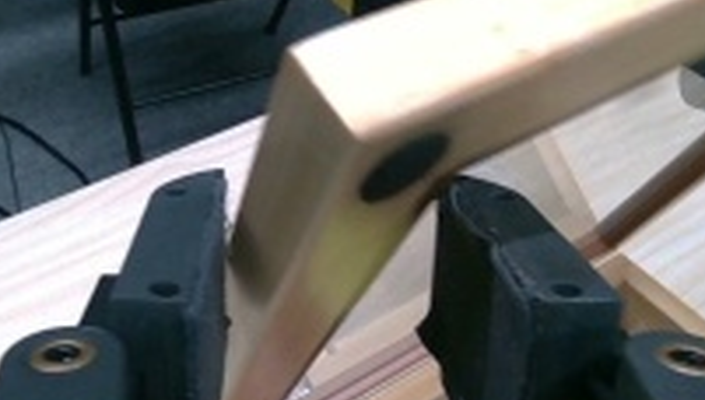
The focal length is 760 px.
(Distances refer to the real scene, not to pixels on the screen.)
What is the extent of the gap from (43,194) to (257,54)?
0.589m

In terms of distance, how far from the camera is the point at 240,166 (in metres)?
0.491

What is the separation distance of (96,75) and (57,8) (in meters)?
0.304

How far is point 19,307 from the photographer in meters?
0.395

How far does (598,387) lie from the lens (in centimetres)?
7.7

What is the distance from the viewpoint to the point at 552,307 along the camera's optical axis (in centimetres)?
7.5

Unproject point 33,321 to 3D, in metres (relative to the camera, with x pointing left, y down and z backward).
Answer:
(0.171, 0.065, -0.389)

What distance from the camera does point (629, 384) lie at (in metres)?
0.071

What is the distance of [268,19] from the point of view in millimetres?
1785

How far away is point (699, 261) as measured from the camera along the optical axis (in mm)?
468

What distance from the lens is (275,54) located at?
1.687 m

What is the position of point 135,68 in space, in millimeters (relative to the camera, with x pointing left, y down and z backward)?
(472, -285, -1605)

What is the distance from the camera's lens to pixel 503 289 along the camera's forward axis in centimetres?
8.1

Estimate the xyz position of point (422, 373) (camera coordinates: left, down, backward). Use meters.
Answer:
(-0.027, 0.068, -0.305)
